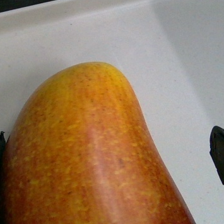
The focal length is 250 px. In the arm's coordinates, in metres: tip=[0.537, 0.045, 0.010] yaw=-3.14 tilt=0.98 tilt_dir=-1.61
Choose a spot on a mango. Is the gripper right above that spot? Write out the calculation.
Mango: at (91, 154)
Where the gripper would land: (106, 135)
Gap right in the picture ≈ -0.008 m
Gap up in the picture ≈ -0.011 m
Picture right, in the arm's axes = (cos(yaw), sin(yaw)) = (cos(-3.14), sin(-3.14)) = (-1.000, -0.002)
Picture up, in the arm's axes = (-sin(yaw), cos(yaw)) = (0.002, -1.000)
Move = gap right × picture right + gap up × picture up = -0.008 × (-1.000, -0.002) + (-0.011) × (0.002, -1.000) = (0.008, 0.011) m
Target = tip + move = (0.537, 0.045) + (0.008, 0.011) = (0.545, 0.056) m
Length of the move = √(0.008² + 0.011²) = 0.014 m
Lined up (within 0.02 m)? 0.014 < 0.02, so yes
